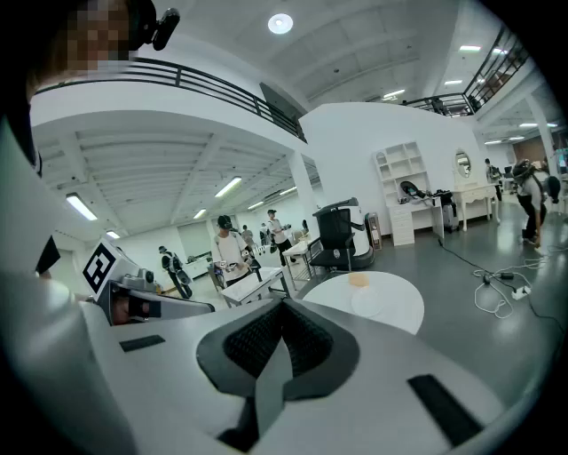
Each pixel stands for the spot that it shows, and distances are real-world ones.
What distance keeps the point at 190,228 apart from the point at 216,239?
4.624 metres

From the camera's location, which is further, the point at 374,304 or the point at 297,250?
the point at 297,250

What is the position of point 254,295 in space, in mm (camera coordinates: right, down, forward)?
(-308, 667, 1287)

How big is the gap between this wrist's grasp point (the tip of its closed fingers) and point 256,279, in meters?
1.515

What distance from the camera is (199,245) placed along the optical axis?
5128mm

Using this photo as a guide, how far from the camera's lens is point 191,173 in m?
2.252

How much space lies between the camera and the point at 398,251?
6.083ft

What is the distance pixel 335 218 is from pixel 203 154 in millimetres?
2318

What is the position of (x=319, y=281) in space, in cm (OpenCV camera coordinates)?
(53.6, 75.4, 189.9)

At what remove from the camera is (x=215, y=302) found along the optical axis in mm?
2555

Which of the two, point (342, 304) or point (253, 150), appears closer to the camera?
point (342, 304)

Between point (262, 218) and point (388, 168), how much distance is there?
15.835ft

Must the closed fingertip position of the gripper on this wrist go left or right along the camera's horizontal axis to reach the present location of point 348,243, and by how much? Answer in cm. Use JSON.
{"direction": "right", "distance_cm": 69.9}

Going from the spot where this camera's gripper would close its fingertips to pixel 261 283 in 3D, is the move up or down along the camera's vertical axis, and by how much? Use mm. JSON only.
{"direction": "down", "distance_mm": 515}

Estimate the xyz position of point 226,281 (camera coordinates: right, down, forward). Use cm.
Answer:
(-76.7, 67.4, 165.0)

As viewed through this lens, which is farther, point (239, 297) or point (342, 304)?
point (239, 297)

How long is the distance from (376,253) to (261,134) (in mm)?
2773

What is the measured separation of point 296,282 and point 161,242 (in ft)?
17.265

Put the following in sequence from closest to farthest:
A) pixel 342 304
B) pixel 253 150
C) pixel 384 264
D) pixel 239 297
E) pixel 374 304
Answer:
pixel 374 304 → pixel 342 304 → pixel 239 297 → pixel 384 264 → pixel 253 150

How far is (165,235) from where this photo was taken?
4.238m

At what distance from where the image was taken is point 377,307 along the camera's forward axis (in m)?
0.380

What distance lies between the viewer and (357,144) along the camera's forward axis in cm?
245.9

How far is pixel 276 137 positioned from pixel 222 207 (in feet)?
12.758

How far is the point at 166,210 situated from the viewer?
11.056 feet

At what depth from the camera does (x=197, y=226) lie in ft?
16.992

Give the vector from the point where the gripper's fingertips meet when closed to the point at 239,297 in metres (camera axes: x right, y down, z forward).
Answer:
(-0.422, 0.581, 1.062)

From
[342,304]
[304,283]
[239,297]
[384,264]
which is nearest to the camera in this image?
[342,304]
